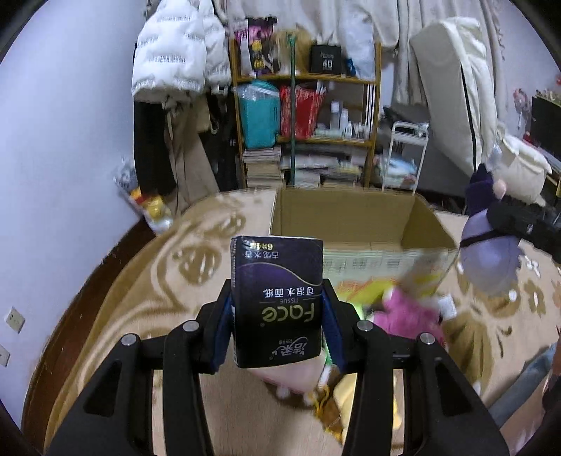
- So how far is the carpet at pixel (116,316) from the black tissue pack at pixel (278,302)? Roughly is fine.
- Approx. 36 cm
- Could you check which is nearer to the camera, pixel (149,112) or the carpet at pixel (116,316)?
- The carpet at pixel (116,316)
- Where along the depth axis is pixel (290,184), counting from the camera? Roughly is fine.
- Approx. 112 cm
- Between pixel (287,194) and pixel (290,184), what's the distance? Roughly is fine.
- Approx. 81 cm
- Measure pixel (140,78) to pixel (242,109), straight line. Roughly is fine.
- Approx. 52 cm
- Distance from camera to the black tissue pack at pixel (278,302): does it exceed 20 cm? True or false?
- False
